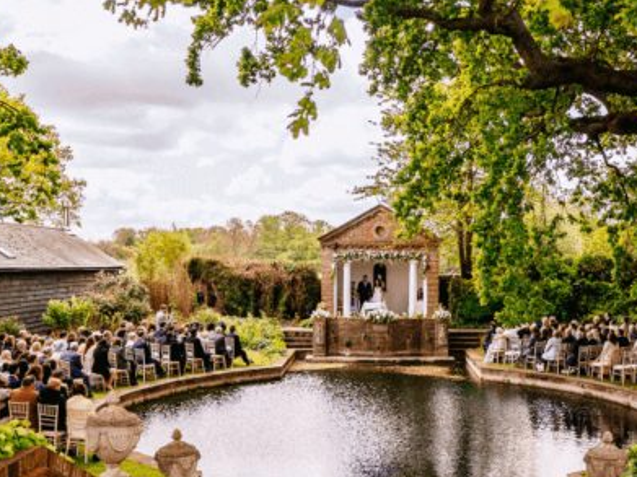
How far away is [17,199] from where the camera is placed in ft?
45.8

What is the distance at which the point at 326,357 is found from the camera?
24.6 m

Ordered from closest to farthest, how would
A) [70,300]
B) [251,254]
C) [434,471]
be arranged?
[434,471], [70,300], [251,254]

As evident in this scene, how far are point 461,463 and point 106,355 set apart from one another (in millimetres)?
9626

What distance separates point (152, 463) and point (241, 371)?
31.4 feet

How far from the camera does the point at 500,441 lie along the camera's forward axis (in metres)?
13.2

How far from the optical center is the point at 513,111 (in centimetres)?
1250

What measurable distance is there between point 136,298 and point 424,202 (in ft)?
61.2

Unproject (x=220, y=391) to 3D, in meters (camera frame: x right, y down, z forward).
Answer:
(-2.60, 4.10, 18.85)

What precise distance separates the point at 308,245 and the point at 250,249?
613cm

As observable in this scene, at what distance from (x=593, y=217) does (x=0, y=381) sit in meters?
12.9

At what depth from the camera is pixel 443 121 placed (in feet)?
43.2

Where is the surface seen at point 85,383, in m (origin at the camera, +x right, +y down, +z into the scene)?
(-5.17, 3.24, 15.92)

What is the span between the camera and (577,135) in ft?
45.4

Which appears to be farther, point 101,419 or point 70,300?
point 70,300

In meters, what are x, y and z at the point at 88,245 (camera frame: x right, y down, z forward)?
(-11.65, 0.37, 36.73)

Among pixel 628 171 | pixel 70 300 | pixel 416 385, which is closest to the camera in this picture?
pixel 628 171

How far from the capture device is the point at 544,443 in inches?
514

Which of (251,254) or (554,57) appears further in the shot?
(251,254)

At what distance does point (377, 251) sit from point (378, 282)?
5.39 meters

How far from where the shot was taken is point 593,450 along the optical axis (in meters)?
7.87

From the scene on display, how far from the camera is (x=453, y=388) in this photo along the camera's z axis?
1908 cm
